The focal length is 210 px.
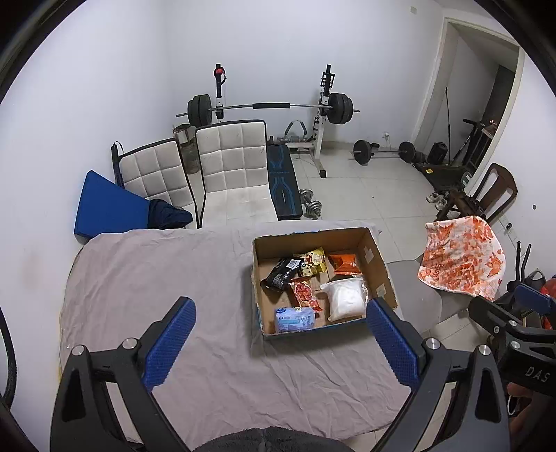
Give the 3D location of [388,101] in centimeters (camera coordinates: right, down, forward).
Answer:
(131.8, -164.1, 195.6)

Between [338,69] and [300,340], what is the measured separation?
7.760 ft

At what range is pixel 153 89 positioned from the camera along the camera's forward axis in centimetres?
117.2

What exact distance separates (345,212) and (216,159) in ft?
3.95

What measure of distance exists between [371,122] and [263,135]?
6.212 ft

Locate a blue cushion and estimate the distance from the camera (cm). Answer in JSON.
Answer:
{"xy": [104, 205], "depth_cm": 73.2}

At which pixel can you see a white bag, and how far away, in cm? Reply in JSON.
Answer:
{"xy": [346, 299], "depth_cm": 51.7}

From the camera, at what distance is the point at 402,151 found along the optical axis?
248.8 centimetres

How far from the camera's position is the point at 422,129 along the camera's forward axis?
2.23 m

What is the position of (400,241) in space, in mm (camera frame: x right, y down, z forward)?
(1058, 48, 1664)

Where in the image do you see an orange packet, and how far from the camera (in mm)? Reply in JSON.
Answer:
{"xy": [344, 263], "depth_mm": 586}

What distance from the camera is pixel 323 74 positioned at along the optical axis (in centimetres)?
152.4

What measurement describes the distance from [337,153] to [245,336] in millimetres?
2470

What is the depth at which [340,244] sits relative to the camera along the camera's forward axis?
2.127ft

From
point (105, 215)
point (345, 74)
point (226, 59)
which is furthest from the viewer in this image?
point (345, 74)

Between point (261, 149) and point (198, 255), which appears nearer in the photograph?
point (198, 255)

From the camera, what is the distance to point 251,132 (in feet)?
3.54

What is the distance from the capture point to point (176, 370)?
0.43 metres

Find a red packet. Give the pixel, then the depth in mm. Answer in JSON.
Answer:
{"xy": [304, 292], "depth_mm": 559}

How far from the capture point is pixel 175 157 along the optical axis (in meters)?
1.00

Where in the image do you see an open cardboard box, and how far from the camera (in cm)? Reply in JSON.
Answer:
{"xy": [381, 264], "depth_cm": 54.2}

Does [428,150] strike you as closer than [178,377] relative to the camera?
No

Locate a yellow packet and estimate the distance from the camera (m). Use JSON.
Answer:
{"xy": [315, 263], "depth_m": 0.608}
